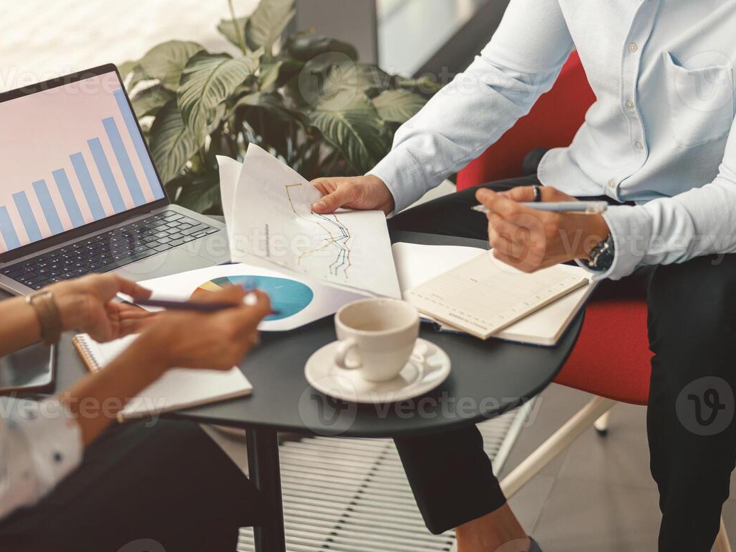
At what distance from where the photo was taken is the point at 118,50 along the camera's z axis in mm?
2842

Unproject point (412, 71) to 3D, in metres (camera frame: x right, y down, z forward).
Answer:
(0.17, -0.81, 3.86)

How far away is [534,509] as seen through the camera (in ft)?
6.72

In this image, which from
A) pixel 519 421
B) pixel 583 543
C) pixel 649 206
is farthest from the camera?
pixel 519 421

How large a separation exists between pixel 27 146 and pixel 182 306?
597 mm

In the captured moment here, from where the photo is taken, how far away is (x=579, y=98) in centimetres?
201

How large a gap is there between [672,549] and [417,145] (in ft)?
2.57

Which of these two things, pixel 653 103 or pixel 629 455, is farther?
pixel 629 455

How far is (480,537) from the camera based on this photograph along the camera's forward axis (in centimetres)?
167

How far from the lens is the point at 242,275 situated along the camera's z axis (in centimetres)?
137

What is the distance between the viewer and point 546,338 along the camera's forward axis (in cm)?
118

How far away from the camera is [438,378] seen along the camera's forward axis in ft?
3.65

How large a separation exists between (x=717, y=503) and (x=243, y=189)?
0.84 meters

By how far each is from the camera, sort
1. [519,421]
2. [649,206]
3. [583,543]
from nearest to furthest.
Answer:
[649,206], [583,543], [519,421]

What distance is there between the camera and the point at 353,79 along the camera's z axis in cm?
230

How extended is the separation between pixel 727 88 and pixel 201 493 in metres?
1.04

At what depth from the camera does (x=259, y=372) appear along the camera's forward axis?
116cm

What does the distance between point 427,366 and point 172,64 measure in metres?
1.42

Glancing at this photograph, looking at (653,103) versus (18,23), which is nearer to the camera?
(653,103)

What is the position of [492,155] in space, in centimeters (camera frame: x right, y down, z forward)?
(25, -25, 199)

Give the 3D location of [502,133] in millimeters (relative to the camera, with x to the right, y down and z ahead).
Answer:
(260, -276, 1885)

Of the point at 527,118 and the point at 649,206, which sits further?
the point at 527,118

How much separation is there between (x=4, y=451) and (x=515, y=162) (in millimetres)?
1353
